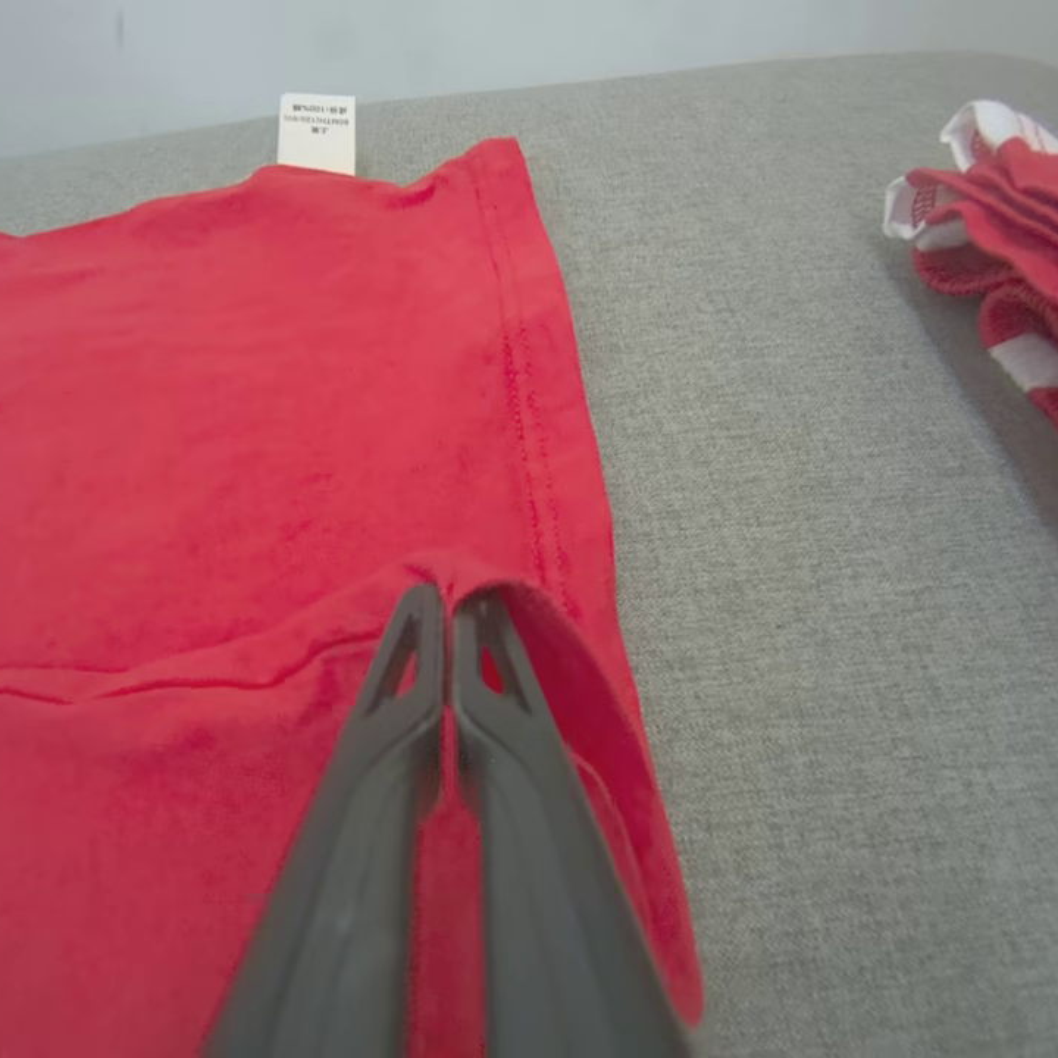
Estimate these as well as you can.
[request] Find the true width of the white label. Give it in inches. Reply in plain English.
[reply] Probably around 1.0 in.
[request] Please identify which of the grey cushion and the white label is nearest the camera. Reply in plain English.
[reply] That's the grey cushion.
